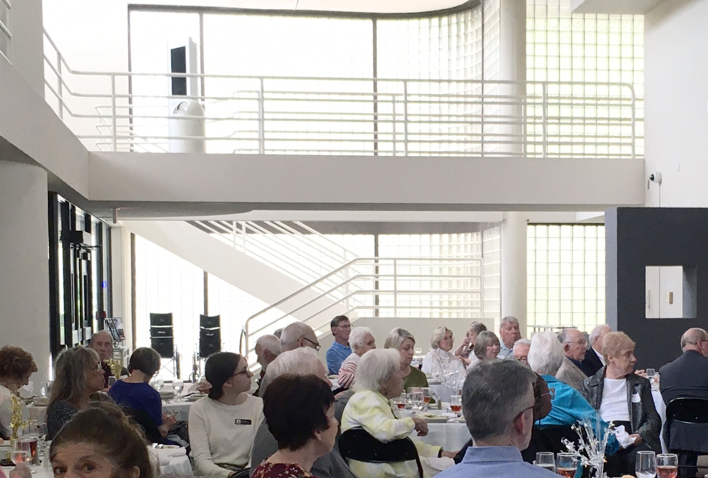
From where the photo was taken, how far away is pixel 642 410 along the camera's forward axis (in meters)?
7.56

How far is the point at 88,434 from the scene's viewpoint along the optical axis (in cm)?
287

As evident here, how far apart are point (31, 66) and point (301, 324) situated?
397 centimetres

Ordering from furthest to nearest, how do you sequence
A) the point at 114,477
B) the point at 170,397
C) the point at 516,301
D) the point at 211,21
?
the point at 211,21, the point at 516,301, the point at 170,397, the point at 114,477

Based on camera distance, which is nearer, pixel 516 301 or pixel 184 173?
pixel 184 173

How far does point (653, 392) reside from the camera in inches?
353

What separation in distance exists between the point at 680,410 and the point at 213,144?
16391 millimetres

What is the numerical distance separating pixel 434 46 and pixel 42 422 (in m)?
15.7

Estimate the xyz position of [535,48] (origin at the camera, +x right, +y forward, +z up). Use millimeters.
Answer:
(2992, 19733, 3124)

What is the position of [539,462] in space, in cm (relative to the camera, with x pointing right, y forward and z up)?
(70, 442, -84)

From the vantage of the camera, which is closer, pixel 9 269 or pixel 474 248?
pixel 9 269

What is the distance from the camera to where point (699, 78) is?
13842 millimetres

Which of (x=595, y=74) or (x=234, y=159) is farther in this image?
(x=595, y=74)

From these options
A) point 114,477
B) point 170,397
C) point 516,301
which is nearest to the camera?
point 114,477

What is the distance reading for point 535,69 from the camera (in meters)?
19.6

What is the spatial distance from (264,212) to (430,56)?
5289mm

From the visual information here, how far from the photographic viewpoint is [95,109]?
54.8 feet

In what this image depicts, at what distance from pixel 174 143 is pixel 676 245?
9528 millimetres

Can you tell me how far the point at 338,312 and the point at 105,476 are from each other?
55.3ft

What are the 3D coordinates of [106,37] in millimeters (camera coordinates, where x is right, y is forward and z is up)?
(-4591, 23435, 3740)

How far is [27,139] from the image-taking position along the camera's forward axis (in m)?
10.9

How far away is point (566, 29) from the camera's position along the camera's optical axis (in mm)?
19628

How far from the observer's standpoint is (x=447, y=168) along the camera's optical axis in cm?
1534
